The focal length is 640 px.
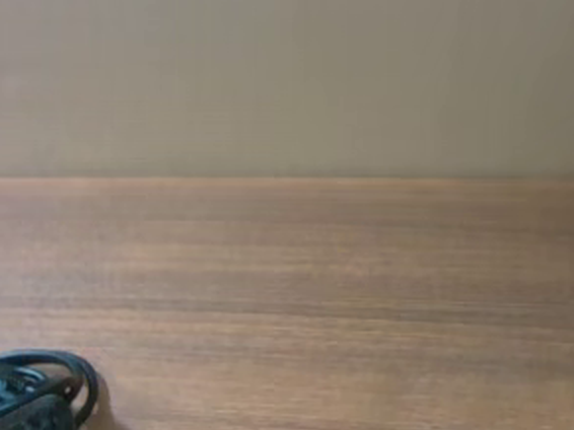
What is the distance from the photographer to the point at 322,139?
2.076 ft

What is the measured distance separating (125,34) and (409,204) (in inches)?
12.34

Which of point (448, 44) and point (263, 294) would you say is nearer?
point (263, 294)

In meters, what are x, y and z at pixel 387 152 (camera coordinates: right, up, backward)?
(0.101, 0.061, -0.622)

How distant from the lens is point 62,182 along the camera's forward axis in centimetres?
69.9

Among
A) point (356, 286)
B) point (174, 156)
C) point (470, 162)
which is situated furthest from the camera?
point (174, 156)

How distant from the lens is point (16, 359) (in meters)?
0.428

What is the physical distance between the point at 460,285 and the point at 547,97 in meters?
0.227

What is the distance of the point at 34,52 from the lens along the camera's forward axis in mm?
666

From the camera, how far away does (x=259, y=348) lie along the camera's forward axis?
0.414 metres

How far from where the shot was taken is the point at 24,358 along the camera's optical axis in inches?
16.81

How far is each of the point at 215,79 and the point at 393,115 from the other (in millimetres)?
174

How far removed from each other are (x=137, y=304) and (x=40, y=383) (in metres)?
0.111

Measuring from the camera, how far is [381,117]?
1.992ft

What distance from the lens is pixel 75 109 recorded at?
685 millimetres

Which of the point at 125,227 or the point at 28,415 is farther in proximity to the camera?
the point at 125,227

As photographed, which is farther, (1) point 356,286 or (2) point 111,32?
(2) point 111,32

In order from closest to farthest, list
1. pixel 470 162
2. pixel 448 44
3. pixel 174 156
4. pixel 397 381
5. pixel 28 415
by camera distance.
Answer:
pixel 28 415 → pixel 397 381 → pixel 448 44 → pixel 470 162 → pixel 174 156

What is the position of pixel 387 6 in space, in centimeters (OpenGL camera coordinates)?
(9.0, 18.5, -55.6)

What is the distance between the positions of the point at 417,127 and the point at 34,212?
14.44 inches

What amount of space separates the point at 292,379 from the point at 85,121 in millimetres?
415

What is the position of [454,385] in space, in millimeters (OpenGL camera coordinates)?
(96, -97, -356)

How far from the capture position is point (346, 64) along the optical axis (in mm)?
591
